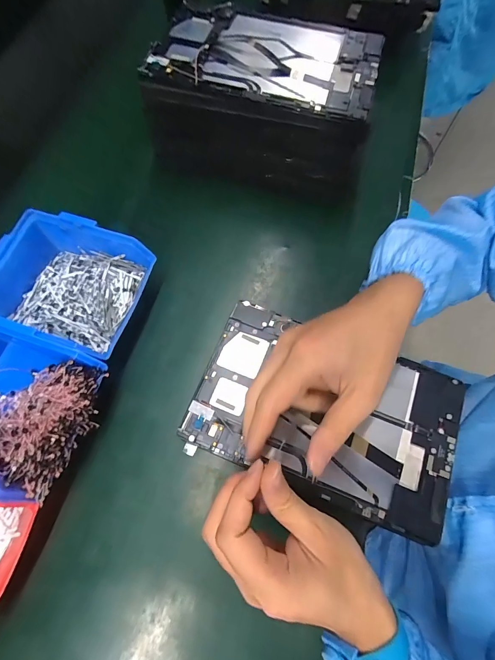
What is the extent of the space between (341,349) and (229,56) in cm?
36.7

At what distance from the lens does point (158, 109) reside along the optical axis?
35.9cm

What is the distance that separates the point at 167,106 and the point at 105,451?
365 mm

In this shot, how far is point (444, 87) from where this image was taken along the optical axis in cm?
85.5

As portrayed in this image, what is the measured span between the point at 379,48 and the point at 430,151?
1.192 m

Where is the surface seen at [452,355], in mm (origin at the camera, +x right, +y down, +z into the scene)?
(567, 72, 881)

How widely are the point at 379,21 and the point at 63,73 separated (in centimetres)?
62.2

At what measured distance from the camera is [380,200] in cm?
39.8

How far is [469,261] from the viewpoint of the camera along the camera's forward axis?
0.296m

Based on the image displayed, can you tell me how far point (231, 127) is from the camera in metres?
0.357

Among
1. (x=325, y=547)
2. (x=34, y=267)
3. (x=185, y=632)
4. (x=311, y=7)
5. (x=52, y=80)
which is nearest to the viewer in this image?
(x=325, y=547)

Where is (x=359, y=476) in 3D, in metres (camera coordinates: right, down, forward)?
(0.100, 0.132, 0.286)

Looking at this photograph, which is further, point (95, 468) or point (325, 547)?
point (95, 468)

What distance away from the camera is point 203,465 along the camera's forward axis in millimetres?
312

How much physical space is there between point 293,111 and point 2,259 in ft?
1.059

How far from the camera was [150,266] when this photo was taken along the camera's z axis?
0.347 m

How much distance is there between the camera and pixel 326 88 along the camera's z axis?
1.104 feet

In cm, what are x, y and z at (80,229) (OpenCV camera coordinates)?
(-17.0, -10.2, 33.2)

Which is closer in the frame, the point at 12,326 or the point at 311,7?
the point at 12,326

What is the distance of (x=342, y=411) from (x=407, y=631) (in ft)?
0.566

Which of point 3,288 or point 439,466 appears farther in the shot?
point 3,288

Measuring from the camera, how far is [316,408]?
263 mm

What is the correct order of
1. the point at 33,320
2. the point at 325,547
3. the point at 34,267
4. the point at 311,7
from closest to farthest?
the point at 325,547, the point at 33,320, the point at 34,267, the point at 311,7
